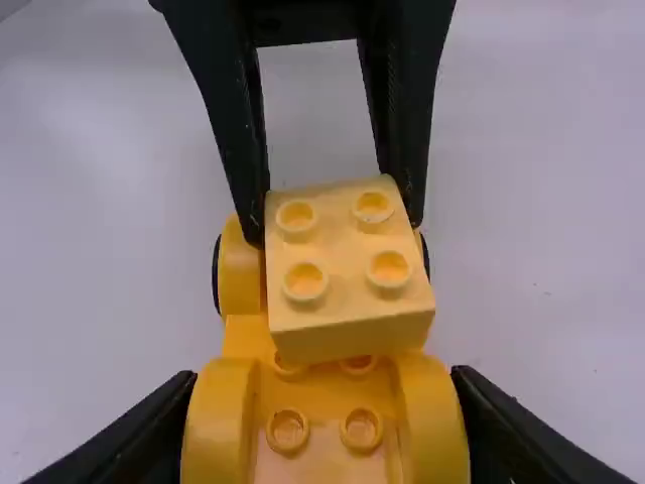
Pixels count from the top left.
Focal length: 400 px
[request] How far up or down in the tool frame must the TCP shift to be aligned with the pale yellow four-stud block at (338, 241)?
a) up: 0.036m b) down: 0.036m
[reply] a)
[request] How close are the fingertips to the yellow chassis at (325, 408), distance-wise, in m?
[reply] 0.007m
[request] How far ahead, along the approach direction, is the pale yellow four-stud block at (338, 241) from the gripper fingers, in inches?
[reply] 0.3in
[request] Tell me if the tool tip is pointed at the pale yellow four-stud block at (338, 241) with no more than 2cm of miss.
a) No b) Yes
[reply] a)
